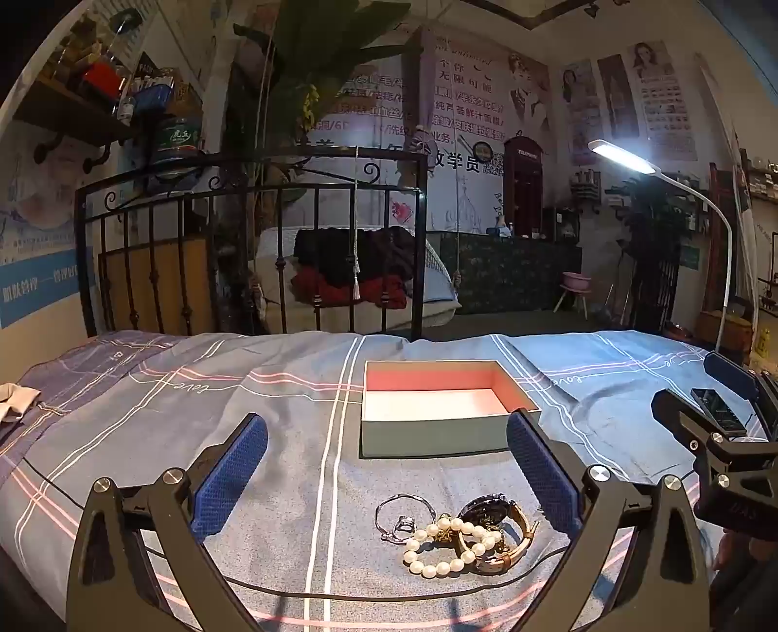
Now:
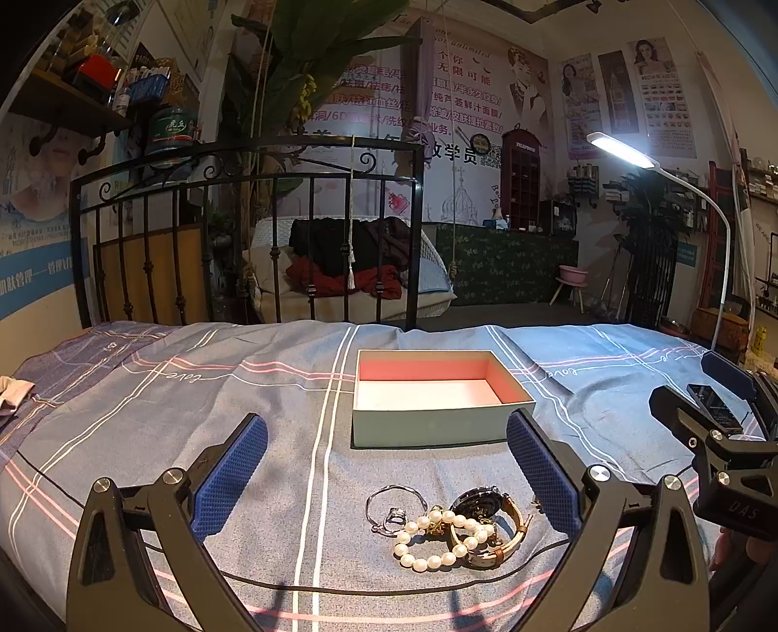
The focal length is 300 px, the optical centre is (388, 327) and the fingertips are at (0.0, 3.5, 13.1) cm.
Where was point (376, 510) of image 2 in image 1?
[385, 518]
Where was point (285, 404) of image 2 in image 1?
[293, 415]
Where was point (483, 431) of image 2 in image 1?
[490, 440]
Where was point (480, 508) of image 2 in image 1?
[487, 515]
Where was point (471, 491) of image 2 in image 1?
[478, 499]
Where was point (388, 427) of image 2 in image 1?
[397, 437]
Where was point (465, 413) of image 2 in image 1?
[472, 422]
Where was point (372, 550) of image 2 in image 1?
[382, 557]
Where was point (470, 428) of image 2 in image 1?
[477, 437]
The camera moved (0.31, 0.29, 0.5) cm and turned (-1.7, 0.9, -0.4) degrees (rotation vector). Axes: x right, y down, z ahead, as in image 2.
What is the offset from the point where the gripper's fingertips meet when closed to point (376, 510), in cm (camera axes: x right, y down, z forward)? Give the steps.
Match in image 1: (385, 518)
Lens distortion: too large to triangulate
Depth ≈ 20.7 cm
Right of the camera ≈ -1.0 cm
Down from the camera ≈ 14.6 cm
From the fingertips = (right, down, depth) - fingertips = (-1.0, 14.6, 20.7) - (0.0, 3.5, 13.1) = (-1.0, 11.1, 7.6) cm
Between the fingers? no
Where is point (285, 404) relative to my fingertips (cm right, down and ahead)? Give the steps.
Match in image 1: (293, 415)
Lens distortion: small
Corrected for the turn = (293, 415) rotated by (1.7, -0.9, 0.4) degrees = (288, 405)
Parallax in x = 288 - 285 = 3 px, too small to triangulate
Depth ≈ 33.9 cm
Right of the camera ≈ -12.5 cm
Down from the camera ≈ 9.3 cm
From the fingertips = (right, down, depth) - fingertips = (-12.5, 9.3, 33.9) - (0.0, 3.5, 13.1) = (-12.5, 5.8, 20.8) cm
Between the fingers? no
